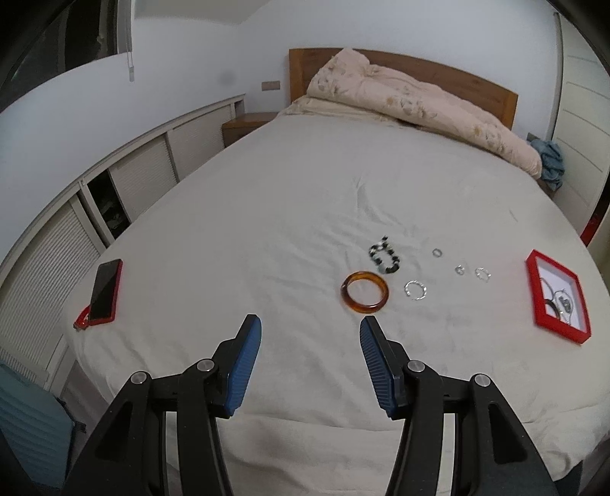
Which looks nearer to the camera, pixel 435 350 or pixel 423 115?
pixel 435 350

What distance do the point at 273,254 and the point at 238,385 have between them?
358mm

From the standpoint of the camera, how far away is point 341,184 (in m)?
0.606

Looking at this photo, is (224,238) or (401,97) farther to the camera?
(401,97)

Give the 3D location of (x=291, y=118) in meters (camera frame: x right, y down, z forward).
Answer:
(-0.109, -0.865, 1.243)

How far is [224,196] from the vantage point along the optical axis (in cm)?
58.1

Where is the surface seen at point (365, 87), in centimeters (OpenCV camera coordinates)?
(33.8, -104.7, 112.0)

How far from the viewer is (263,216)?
508 mm

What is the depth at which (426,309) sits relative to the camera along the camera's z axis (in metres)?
0.335

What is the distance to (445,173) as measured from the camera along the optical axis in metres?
0.706

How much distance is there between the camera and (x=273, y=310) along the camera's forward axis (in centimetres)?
34.2

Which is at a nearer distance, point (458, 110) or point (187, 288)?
point (187, 288)

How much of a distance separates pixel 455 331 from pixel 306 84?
1876mm

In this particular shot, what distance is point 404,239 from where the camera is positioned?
45.1 centimetres

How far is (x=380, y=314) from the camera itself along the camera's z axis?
0.333m

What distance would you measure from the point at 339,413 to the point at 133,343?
1.093ft

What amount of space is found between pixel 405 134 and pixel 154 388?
132.0cm

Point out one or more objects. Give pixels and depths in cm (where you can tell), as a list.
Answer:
- black-and-white bead bracelet (384, 255)
- red tray (557, 300)
- amber bangle (365, 293)
- folded quilt (419, 103): 103.1 cm
